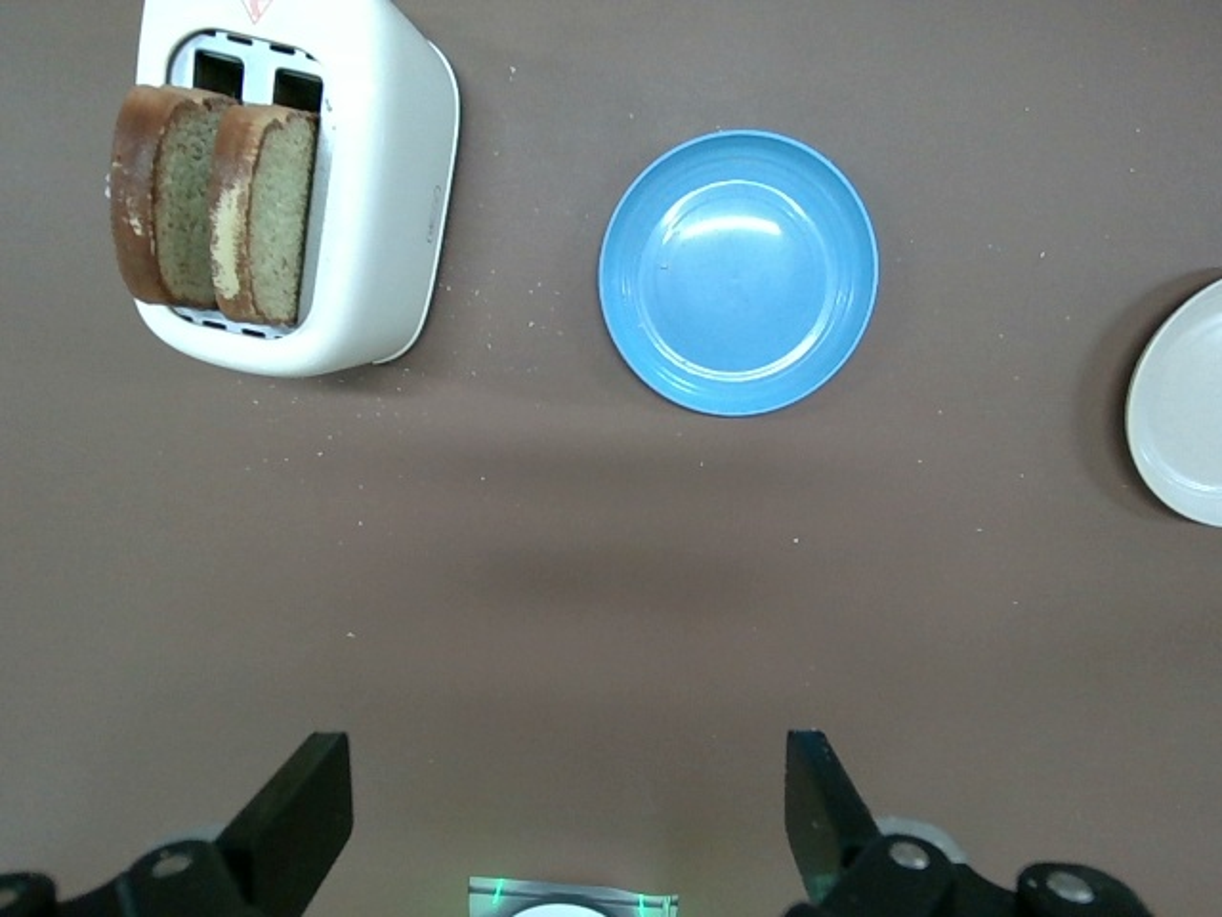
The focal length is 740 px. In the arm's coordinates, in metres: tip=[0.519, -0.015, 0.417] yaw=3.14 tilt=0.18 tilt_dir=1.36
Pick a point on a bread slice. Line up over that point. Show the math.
Bread slice: at (264, 142)
Where the gripper would land: (623, 404)
Offset right in the image ≈ -0.152 m
Offset up in the image ≈ 0.162 m
Image right, in the arm's axes = (cos(yaw), sin(yaw)) = (cos(3.14), sin(3.14)) = (-1.000, 0.002)
Image up, in the arm's axes = (-sin(yaw), cos(yaw)) = (-0.002, -1.000)
Move = offset right × image right + offset up × image up = -0.152 × (-1.000, 0.002) + 0.162 × (-0.002, -1.000) = (0.152, -0.162) m
Target = tip + move = (0.519, -0.015) + (0.152, -0.162) = (0.671, -0.177) m
Distance to move = √(0.152² + (-0.162)²) = 0.222 m
Lined up to begin with (within 0.02 m)? 0.222 ≥ 0.02, so no
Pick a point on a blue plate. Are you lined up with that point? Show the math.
Blue plate: at (739, 249)
Where the gripper would land: (623, 404)
Offset right in the image ≈ 0.088 m
Offset up in the image ≈ 0.113 m
Image right, in the arm's axes = (cos(yaw), sin(yaw)) = (cos(3.14), sin(3.14)) = (-1.000, 0.002)
Image up, in the arm's axes = (-sin(yaw), cos(yaw)) = (-0.002, -1.000)
Move = offset right × image right + offset up × image up = 0.088 × (-1.000, 0.002) + 0.113 × (-0.002, -1.000) = (-0.088, -0.113) m
Target = tip + move = (0.519, -0.015) + (-0.088, -0.113) = (0.431, -0.128) m
Distance to move = √((-0.088)² + (-0.113)²) = 0.143 m
Lined up (within 0.02 m)? 0.143 ≥ 0.02, so no
